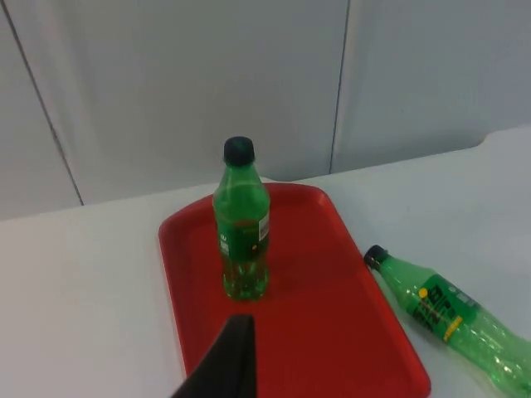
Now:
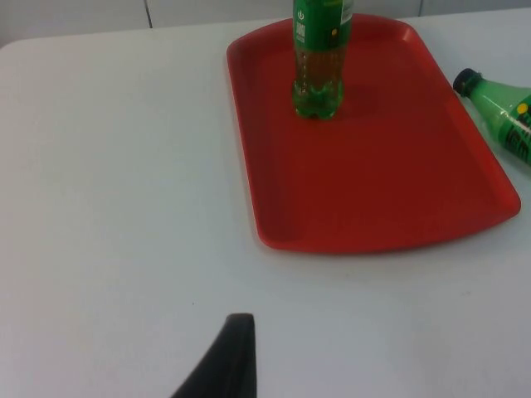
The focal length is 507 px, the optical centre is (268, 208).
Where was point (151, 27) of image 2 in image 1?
[82, 205]
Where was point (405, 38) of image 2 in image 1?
[320, 203]
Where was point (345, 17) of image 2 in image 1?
[263, 235]
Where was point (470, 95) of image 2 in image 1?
[380, 271]
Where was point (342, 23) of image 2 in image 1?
[260, 239]
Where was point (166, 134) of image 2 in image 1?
[105, 334]
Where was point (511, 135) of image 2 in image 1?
[417, 313]
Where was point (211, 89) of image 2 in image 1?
[147, 274]
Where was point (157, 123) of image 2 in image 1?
[96, 321]
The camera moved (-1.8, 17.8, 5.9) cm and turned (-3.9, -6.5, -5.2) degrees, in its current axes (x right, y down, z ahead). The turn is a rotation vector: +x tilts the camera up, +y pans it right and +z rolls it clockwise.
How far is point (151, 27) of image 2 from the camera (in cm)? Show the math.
Same point in image 1: (82, 205)
Lens distortion: small
With the camera's turn undone = (82, 205) rotated by (3.9, 6.5, 5.2) degrees = (147, 157)
Shift in y = 157 - 27 = 130 px
Pixels from centre = 157 - 208 = -51 px
Depth = (focal length · move down - pixels from centre · move ahead) / shift = (507 · 17.8 - (-51) · 5.9) / 130 = (9024.6 - (-300.9)) / 130 = 9325.5 / 130 = 71.7 cm
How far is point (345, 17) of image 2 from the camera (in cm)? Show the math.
Same point in image 1: (263, 235)
Lens distortion: small
With the camera's turn undone = (263, 235) rotated by (3.9, 6.5, 5.2) degrees = (320, 203)
Shift in y = 203 - 17 = 186 px
Pixels from centre = 203 - 208 = -5 px
Depth = (focal length · move down - pixels from centre · move ahead) / shift = (507 · 17.8 - (-5) · 5.9) / 186 = (9024.6 - (-29.5)) / 186 = 9054.1 / 186 = 48.7 cm
